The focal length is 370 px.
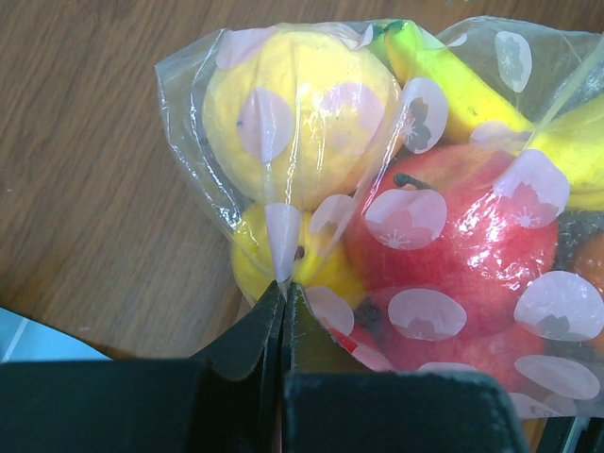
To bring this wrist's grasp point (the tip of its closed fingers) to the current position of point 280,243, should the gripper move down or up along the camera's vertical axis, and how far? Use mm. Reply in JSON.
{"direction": "up", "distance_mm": 19}

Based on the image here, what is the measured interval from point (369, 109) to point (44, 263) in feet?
0.663

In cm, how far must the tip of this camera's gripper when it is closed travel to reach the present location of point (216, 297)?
8.9

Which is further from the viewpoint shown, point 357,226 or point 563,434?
point 563,434

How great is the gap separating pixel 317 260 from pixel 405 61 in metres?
0.085

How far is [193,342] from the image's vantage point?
0.220 m

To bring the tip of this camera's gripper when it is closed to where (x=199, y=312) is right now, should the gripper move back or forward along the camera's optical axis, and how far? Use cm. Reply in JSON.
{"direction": "forward", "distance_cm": 7.2}

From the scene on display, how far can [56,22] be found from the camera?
8.51 inches

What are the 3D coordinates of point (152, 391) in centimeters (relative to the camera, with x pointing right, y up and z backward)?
(-1.3, -1.4, -3.1)

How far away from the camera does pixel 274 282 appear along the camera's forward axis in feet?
0.461

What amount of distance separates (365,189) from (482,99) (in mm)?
60

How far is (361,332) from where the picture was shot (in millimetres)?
144

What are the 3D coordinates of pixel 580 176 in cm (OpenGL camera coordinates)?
(9.7, 1.9, -13.0)

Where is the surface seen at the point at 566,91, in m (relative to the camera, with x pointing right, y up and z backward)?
(0.104, 0.056, -0.146)

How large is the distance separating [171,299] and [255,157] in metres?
0.122

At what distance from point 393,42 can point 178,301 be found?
0.178 metres

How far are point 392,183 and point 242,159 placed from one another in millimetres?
58

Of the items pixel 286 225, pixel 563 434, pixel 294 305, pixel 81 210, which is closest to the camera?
pixel 294 305

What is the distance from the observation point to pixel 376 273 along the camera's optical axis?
0.137 metres

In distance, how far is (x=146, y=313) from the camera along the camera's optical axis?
21.7 cm

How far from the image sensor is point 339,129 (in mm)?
137

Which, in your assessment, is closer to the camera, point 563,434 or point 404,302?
point 404,302

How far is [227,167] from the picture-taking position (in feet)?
0.482

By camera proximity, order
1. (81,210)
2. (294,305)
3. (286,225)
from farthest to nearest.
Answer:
(81,210) > (286,225) > (294,305)

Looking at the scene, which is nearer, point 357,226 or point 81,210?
point 357,226

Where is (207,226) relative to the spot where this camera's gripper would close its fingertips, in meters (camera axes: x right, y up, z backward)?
(-0.053, 0.027, -0.074)

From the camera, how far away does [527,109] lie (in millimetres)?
145
